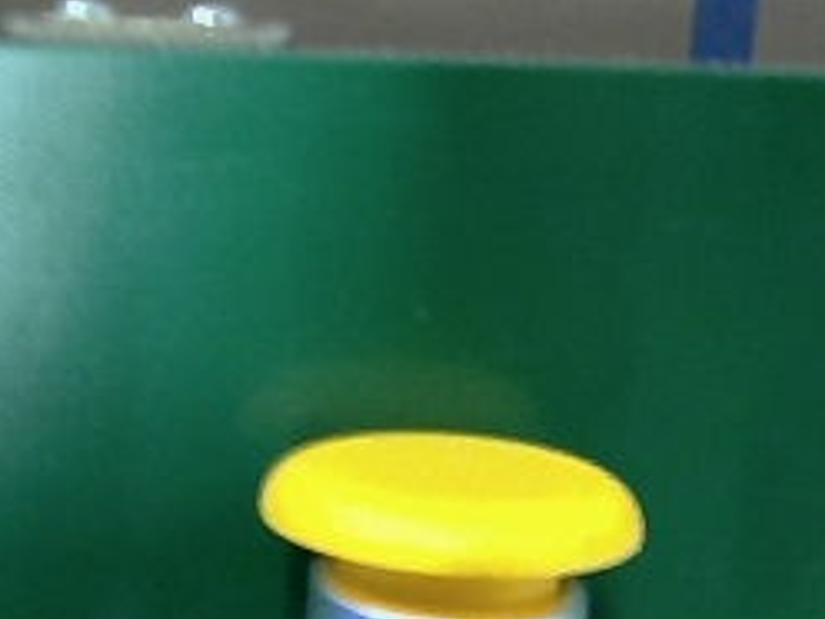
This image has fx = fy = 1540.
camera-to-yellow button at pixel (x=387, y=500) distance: 169 mm.
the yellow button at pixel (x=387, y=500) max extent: 42 mm.
